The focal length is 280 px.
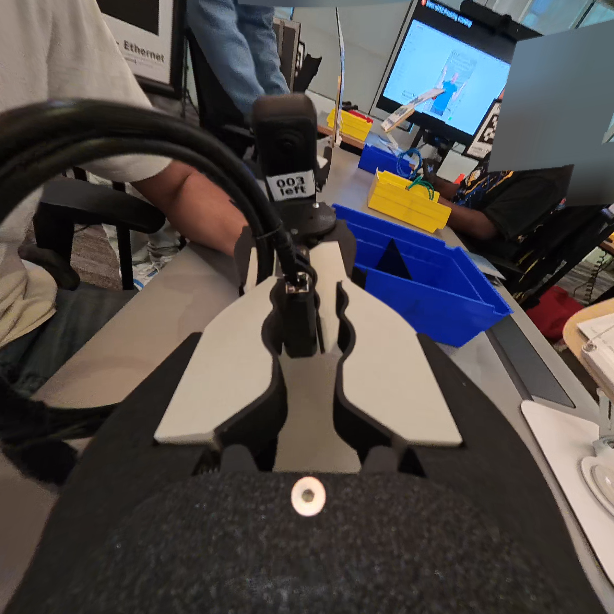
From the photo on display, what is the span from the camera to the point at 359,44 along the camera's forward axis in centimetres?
395.5

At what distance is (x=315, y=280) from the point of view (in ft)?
0.525

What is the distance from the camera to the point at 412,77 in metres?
3.040

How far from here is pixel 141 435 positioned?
0.063m

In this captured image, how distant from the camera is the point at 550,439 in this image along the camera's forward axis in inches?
14.78

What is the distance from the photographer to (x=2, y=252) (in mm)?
302

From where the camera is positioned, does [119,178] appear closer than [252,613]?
No

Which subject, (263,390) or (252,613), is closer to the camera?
(252,613)

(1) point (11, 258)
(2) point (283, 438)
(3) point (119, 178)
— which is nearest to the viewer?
(2) point (283, 438)

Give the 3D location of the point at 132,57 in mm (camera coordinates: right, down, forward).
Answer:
(-312, -446, 496)

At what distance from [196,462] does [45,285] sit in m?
0.463

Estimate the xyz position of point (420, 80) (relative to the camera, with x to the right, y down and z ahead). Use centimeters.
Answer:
(126.2, -253.4, 304.3)

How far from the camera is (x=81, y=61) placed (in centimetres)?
27.1

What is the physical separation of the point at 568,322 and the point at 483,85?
3.912m

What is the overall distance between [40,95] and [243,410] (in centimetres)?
37.8

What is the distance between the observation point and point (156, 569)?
0.136 feet

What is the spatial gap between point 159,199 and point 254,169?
93.6 cm

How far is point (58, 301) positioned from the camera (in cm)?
39.0

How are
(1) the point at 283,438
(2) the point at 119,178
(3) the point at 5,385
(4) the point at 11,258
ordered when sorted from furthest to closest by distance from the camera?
1. (2) the point at 119,178
2. (4) the point at 11,258
3. (1) the point at 283,438
4. (3) the point at 5,385

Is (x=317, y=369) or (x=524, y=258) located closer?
(x=317, y=369)

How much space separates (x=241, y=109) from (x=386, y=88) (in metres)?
3.021

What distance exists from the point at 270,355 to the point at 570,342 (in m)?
0.454

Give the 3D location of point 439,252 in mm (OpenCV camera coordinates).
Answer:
(278, -114, 574)
